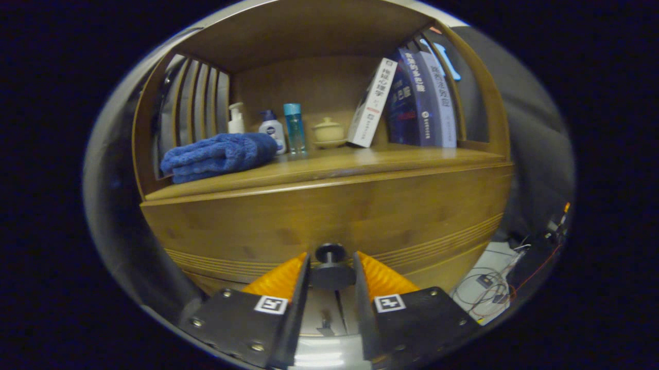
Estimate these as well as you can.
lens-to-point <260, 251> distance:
5.6 in
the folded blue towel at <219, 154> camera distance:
6.7 in
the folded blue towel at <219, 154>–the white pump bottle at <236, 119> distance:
10.3 in
